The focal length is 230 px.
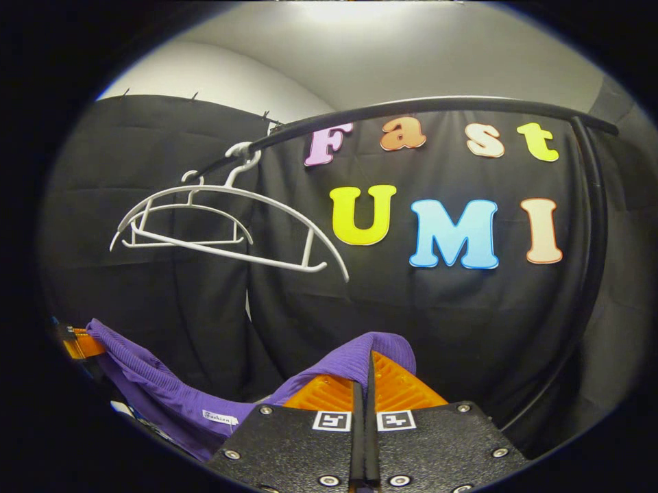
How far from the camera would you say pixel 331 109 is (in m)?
2.629

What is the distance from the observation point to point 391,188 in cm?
93.5

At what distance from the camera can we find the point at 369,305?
3.025 ft

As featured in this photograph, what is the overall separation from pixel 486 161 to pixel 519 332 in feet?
2.695

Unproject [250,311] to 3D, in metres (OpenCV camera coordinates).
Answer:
(-0.526, 0.468, 1.321)

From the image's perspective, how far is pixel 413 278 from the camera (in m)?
0.832

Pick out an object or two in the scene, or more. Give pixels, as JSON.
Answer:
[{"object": "garment", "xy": [362, 349]}, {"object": "tag", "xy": [218, 417]}]

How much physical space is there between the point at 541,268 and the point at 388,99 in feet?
9.915

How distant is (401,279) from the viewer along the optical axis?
0.861 m

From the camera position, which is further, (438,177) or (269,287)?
(269,287)

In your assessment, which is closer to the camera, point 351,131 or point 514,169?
point 514,169

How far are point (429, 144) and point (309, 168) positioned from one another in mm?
661

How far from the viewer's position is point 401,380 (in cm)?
9.1

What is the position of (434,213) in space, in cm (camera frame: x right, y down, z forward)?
(42.5, -15.8, 81.3)

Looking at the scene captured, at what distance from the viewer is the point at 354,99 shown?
2419 mm

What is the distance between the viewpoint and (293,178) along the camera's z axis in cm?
123.2

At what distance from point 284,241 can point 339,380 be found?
1176 mm

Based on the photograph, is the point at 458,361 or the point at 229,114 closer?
the point at 458,361
